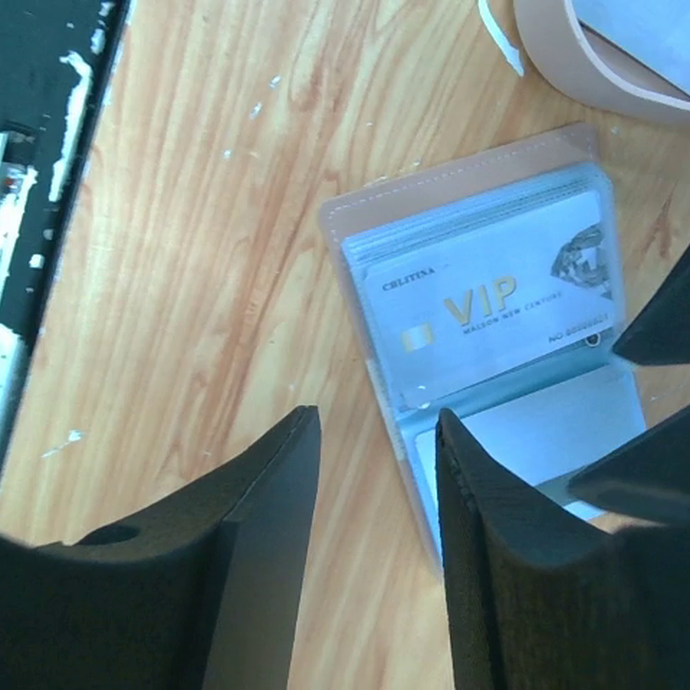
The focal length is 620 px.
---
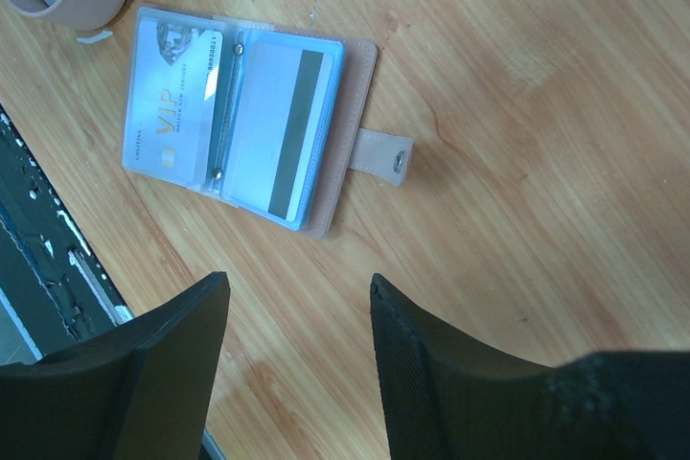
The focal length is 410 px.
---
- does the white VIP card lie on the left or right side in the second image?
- left
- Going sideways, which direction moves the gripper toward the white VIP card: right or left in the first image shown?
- right
